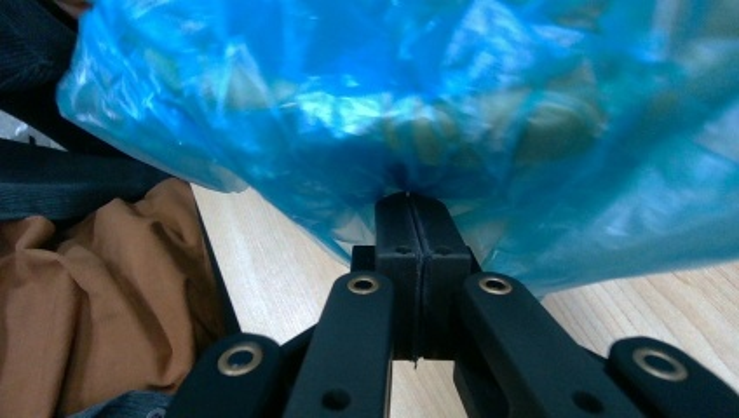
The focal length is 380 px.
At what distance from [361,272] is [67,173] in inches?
16.95

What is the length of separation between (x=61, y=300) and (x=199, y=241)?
111mm

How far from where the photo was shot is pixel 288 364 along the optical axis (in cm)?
6.1

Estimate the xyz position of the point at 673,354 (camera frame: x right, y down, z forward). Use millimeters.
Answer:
(46, 22, 56)

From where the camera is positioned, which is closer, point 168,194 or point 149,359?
point 149,359

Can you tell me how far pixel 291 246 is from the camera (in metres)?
0.28

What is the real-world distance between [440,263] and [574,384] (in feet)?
0.11

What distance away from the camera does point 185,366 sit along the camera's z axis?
0.26m

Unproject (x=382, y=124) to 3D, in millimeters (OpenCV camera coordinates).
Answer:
(3, -19, 86)

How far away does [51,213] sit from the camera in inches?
13.91

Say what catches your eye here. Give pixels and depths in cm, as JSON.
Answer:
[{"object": "blue plastic bag", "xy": [393, 96], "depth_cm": 8.6}]

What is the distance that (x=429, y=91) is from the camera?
0.09 meters

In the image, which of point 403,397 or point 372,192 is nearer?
point 372,192

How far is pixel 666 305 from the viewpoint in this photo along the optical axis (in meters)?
0.22

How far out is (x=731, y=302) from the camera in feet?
0.71

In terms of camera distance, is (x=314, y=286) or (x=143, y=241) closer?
(x=314, y=286)

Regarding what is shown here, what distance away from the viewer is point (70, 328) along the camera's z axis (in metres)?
0.26

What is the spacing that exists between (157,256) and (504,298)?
0.30 m
